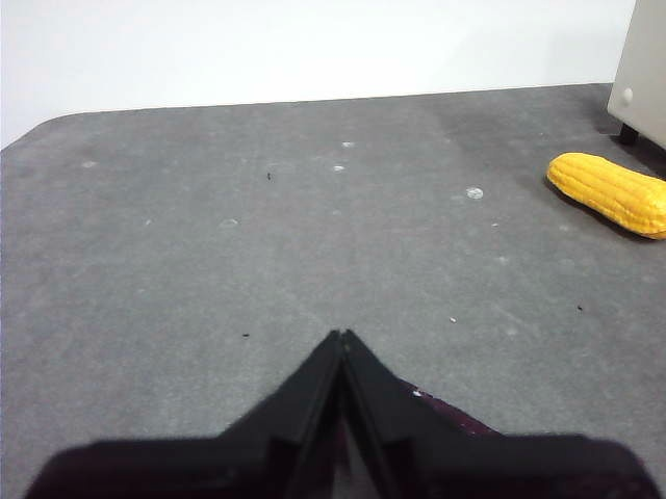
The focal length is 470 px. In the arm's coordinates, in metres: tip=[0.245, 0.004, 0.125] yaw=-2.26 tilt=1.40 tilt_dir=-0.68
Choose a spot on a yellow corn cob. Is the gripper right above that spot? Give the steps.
Yellow corn cob: pixel (628, 197)
Going straight down, the gripper lands: below the image
Error right in the image ≈ 0.221 m
Error up in the image ≈ 0.249 m
Image right, in the arm's axes = (cos(yaw), sin(yaw)) = (cos(-2.26), sin(-2.26)) = (-0.636, -0.772)
Image up, in the arm's axes = (-sin(yaw), cos(yaw)) = (0.772, -0.636)
Move = error right · image right + error up · image up = 0.221 · (-0.636, -0.772) + 0.249 · (0.772, -0.636) = (0.052, -0.329) m
New position = tip + move = (0.245, 0.004) + (0.052, -0.329) = (0.297, -0.325) m
Length of the move = √(0.052² + (-0.329)²) = 0.333 m
Lined up (within 0.02 m)? 0.333 ≥ 0.02, so no
